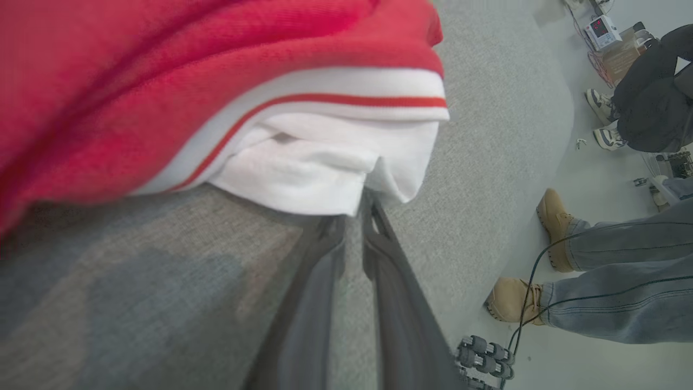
The depth at the spot at pixel (154, 345) is 7.5 cm.
In this photo, of the spot at pixel (356, 287) and the garment at pixel (216, 80), the one closer to the camera is the garment at pixel (216, 80).
From the lens, the spot at pixel (392, 49) is about 8.8 cm away.
In this image, the spot at pixel (620, 117) is behind the spot at pixel (319, 265) by roughly 144.2 cm.
The garment at pixel (216, 80) and the spot at pixel (356, 287) are 9.5 cm apart.
The straight-line distance between the spot at pixel (319, 265) and the spot at pixel (152, 325) is 5.4 cm.
